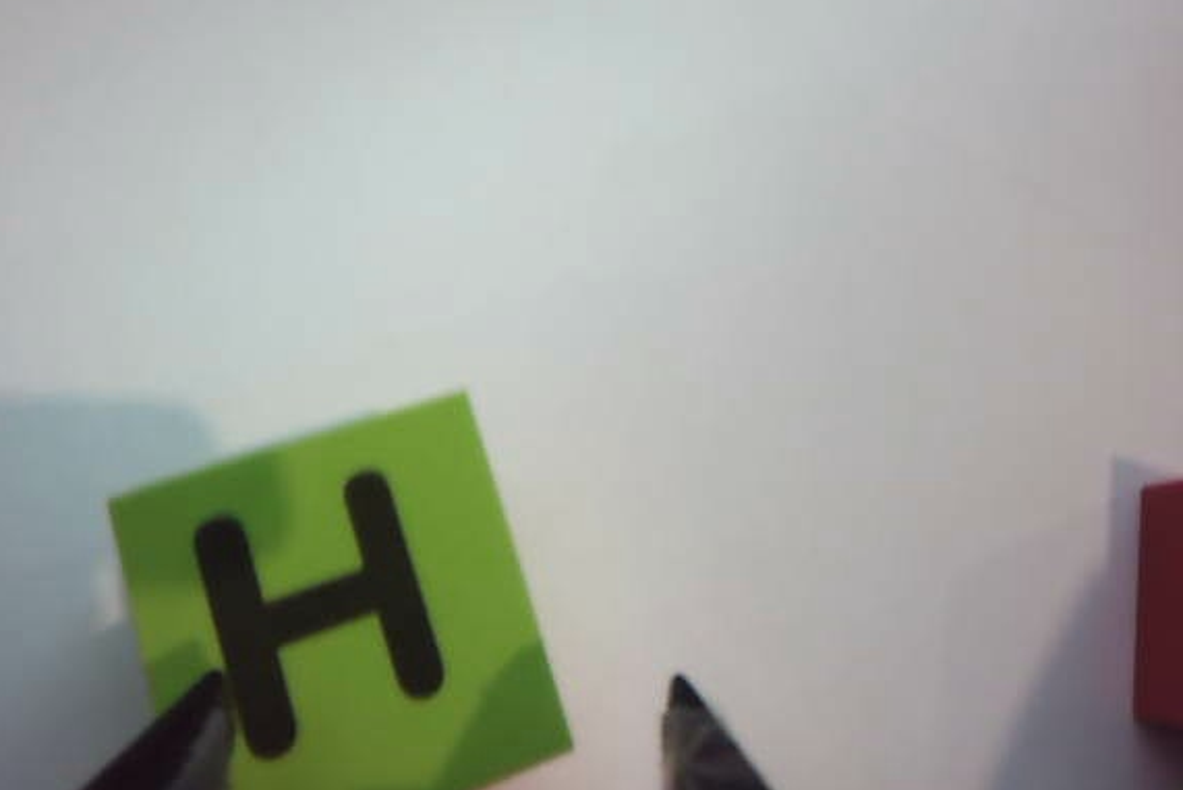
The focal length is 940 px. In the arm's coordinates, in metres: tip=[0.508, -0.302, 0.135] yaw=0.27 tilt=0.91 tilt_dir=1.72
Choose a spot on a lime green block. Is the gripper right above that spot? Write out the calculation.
Lime green block: pixel (336, 591)
Spot straight below the gripper: (427, 713)
Offset right in the picture ≈ -0.012 m
Offset up in the picture ≈ 0.015 m
Picture right, in the arm's axes = (cos(yaw), sin(yaw)) = (cos(0.27), sin(0.27)) = (0.964, 0.267)
Picture up, in the arm's axes = (-sin(yaw), cos(yaw)) = (-0.267, 0.964)
Move = offset right * picture right + offset up * picture up = -0.012 * (0.964, 0.267) + 0.015 * (-0.267, 0.964) = (-0.016, 0.011) m
Target = tip + move = (0.508, -0.302) + (-0.016, 0.011) = (0.492, -0.291) m
Length of the move = sqrt((-0.016)^2 + 0.011^2) = 0.019 m
Lined up (within 0.02 m)? 0.019 < 0.02, so yes
